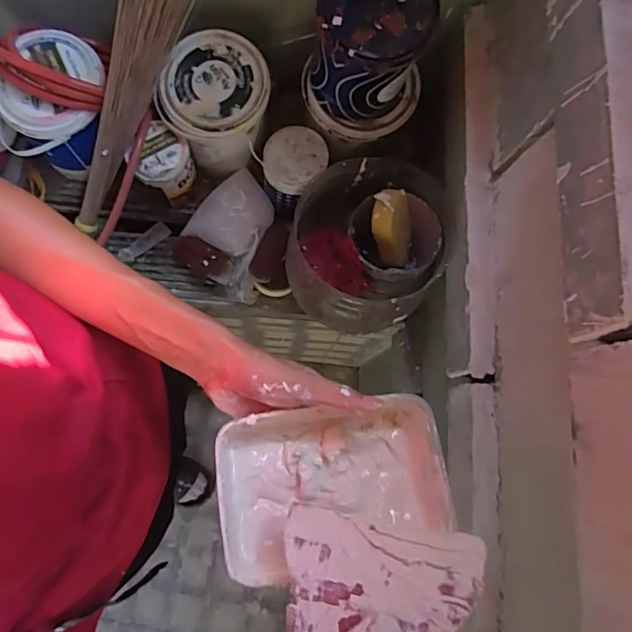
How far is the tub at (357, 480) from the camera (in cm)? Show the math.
Edge pixels: (217, 508), (446, 472)
Actual size ≈ 17.8 cm
Size in pixels = √((446 - 217)² + (508 - 472)²) = 232 px
Focal length ≈ 510 px
Distance from the camera = focal length · actual size / size in pixels = 510 · 17.8 / 232 = 39.1 cm
